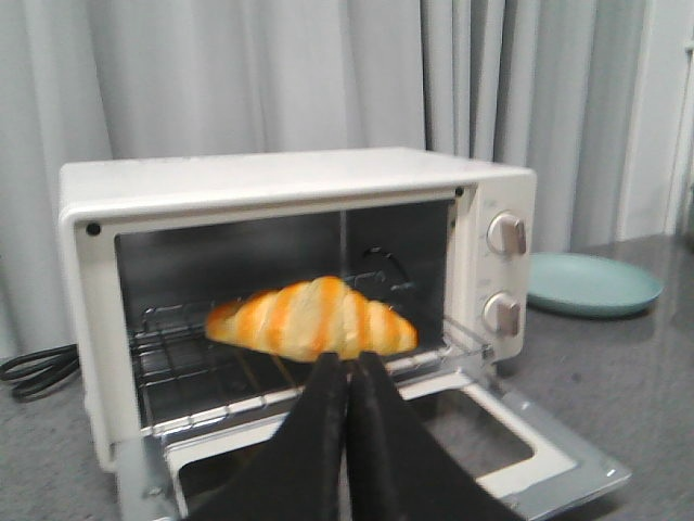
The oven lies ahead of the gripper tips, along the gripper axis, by 10.5 inches.
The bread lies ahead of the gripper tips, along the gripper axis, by 9.3 inches.
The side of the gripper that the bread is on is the left.
